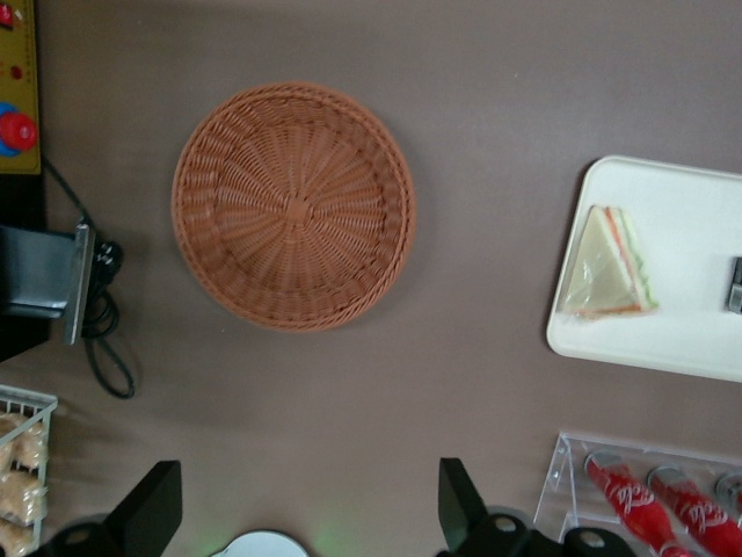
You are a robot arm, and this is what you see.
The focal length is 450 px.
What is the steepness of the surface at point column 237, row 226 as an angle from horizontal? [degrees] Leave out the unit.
1
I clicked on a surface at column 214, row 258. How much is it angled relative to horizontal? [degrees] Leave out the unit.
56
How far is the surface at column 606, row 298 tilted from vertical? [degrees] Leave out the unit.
5
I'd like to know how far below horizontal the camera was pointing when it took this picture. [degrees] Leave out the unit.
77
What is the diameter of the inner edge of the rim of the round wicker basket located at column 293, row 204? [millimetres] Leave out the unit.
275
